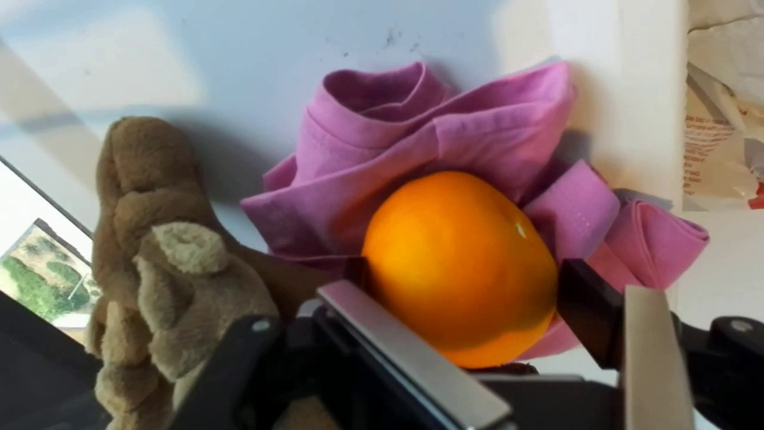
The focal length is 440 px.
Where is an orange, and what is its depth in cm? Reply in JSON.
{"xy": [456, 263], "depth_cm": 13.9}
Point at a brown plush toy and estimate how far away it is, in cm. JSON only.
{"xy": [197, 286], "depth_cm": 14.1}
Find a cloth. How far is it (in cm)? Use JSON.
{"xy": [382, 137], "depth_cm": 14.9}
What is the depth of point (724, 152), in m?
0.324
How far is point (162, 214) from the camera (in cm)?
15.4
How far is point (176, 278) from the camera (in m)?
0.141
